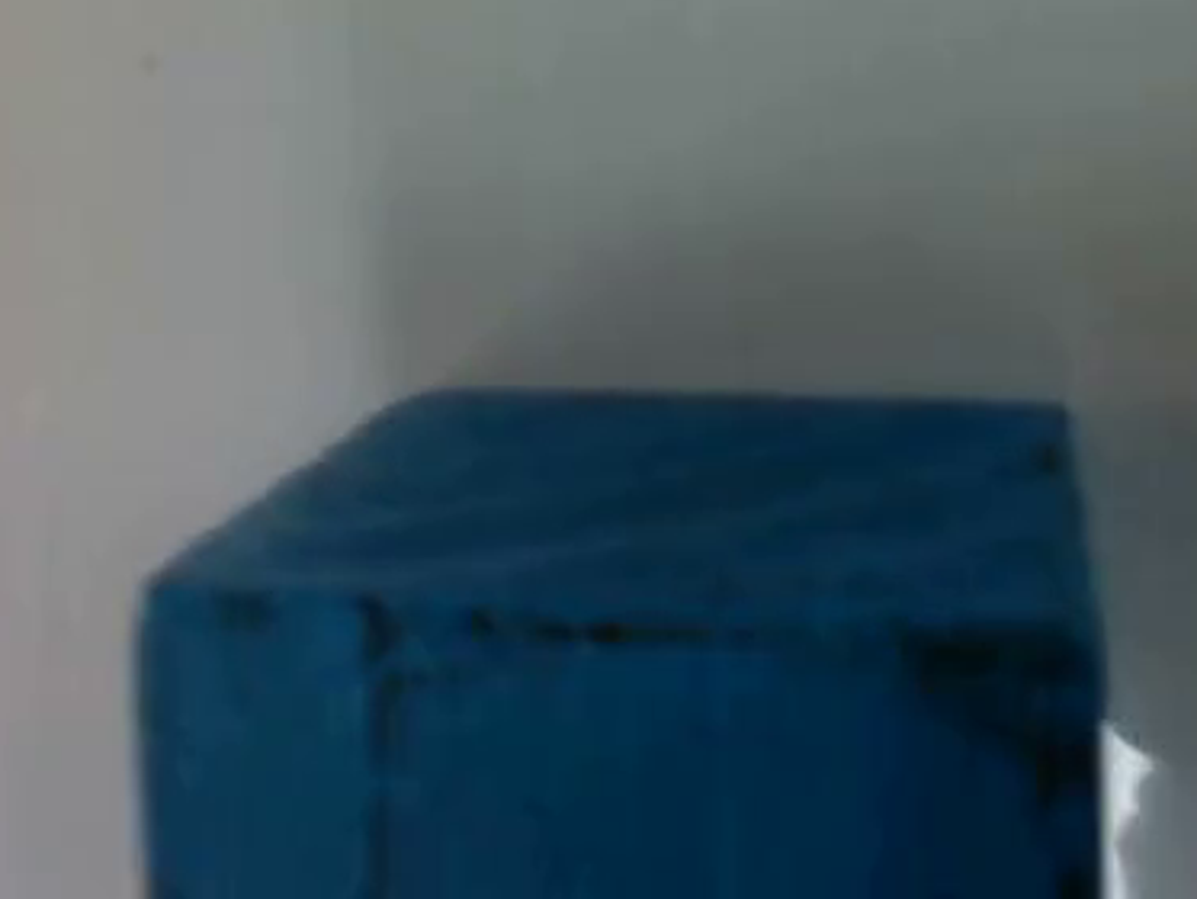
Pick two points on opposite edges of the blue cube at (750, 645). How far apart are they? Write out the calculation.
Physical size: about 5.2 cm
Edges: (139, 645), (1095, 645)
Size in pixels = 1095 - 139 = 956 px
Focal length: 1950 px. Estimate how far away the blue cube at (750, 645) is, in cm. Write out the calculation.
Distance = focal length * physical size / size in pixels = 1950 * 5.2 / 956 = 10.6 cm
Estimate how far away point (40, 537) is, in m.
0.166
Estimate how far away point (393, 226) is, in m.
0.158
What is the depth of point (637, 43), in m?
0.154
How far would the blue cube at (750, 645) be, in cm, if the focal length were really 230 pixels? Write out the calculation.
Distance = focal length * physical size / size in pixels = 230 * 5.2 / 956 = 1.3 cm
